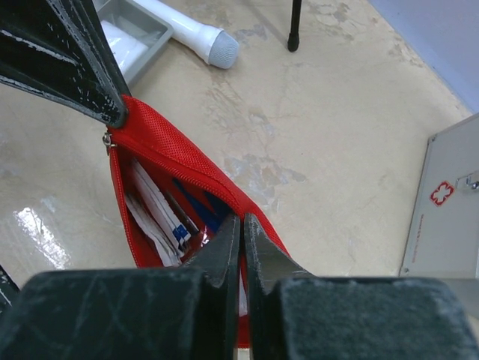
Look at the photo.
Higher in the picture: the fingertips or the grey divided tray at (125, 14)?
the grey divided tray at (125, 14)

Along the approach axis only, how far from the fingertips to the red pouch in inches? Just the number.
1.4

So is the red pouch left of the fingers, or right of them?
left

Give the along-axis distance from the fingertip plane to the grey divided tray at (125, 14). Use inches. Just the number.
13.8

